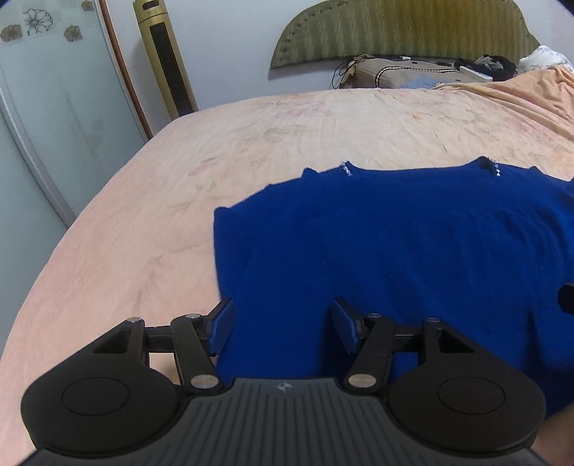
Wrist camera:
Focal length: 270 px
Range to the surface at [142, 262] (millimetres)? 247 millimetres
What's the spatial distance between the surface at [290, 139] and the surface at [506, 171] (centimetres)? 31.1 centimetres
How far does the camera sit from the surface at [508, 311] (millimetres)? 136 millimetres
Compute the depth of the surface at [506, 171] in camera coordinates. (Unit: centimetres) 24.1 centimetres
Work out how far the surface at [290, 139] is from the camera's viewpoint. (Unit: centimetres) 38.4 centimetres
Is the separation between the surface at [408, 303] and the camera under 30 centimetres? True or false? True
